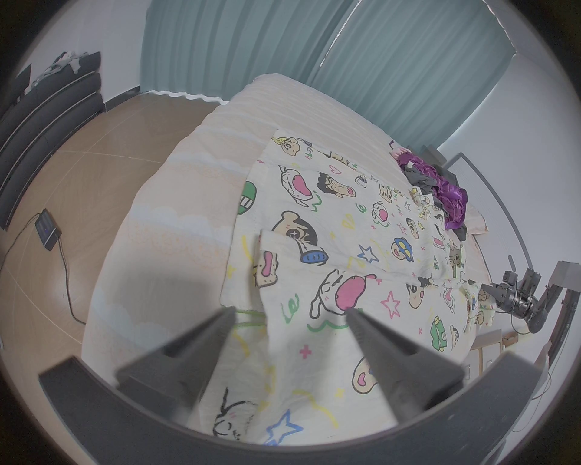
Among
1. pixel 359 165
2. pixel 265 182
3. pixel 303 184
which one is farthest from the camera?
pixel 359 165

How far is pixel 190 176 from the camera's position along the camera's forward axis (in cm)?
12.4

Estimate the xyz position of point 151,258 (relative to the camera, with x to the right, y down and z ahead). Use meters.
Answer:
(-0.090, 0.017, 0.081)

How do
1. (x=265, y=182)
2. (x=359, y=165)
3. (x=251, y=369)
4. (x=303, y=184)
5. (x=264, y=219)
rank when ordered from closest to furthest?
(x=251, y=369) < (x=264, y=219) < (x=265, y=182) < (x=303, y=184) < (x=359, y=165)

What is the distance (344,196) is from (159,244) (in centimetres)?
19.9

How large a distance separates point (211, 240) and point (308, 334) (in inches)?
3.39

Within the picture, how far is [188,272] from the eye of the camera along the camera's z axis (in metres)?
0.085

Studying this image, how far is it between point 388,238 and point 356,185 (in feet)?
0.307

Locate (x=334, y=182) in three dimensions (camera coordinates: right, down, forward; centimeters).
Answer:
(6.0, -6.8, 20.5)

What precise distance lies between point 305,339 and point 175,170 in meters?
0.175

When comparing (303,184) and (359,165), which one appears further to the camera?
(359,165)

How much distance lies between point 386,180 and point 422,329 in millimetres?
316

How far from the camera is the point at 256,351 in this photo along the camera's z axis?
2.60 inches

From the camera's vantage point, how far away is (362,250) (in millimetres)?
156

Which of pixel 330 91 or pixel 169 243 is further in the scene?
pixel 330 91

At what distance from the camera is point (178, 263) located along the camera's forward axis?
0.279 ft

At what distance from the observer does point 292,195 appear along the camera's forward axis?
6.08 inches

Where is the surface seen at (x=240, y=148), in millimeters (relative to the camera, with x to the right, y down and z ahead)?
(-59, -99, 168)

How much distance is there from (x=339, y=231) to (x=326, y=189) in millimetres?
61

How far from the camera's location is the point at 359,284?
11.5 centimetres

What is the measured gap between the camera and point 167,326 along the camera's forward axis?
6.4 centimetres

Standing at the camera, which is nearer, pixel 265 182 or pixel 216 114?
pixel 265 182

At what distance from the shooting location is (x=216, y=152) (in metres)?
0.152
